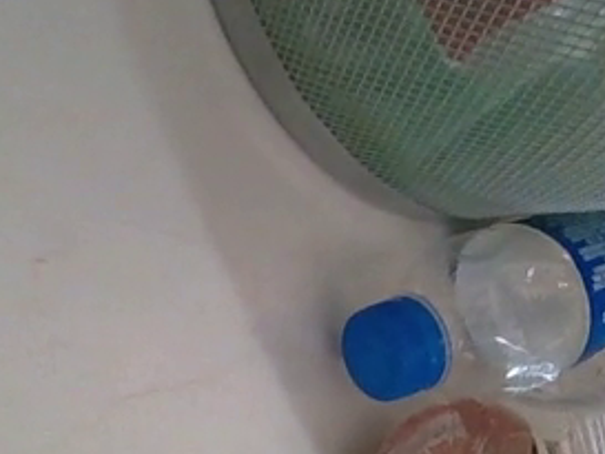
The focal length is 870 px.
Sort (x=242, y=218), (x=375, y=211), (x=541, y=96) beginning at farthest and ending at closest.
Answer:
(x=375, y=211) → (x=242, y=218) → (x=541, y=96)

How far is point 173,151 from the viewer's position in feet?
0.85

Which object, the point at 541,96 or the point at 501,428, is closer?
the point at 541,96

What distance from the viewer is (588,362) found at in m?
0.30

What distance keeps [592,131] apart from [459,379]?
0.306ft

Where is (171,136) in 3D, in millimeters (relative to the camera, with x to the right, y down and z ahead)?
(-39, -26, 258)

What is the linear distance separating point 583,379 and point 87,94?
7.52 inches

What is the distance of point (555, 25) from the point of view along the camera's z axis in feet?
0.66

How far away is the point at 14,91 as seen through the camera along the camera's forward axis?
22.8 centimetres

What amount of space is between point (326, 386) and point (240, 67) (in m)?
0.11

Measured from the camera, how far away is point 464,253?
0.939 ft

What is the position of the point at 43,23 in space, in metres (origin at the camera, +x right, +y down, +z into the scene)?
(-0.070, -0.055, 0.236)

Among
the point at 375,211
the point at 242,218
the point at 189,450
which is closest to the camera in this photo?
the point at 189,450

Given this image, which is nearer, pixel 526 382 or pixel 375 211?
pixel 526 382

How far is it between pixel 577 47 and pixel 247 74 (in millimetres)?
111

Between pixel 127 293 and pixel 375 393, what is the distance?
83mm

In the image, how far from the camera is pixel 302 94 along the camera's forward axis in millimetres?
270

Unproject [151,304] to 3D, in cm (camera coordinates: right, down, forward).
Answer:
(-4.3, 2.2, 24.7)

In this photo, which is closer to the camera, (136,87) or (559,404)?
(136,87)

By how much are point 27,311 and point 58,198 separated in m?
0.03

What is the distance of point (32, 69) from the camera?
232mm

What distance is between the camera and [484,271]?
279 mm

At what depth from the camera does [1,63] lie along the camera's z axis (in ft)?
0.74
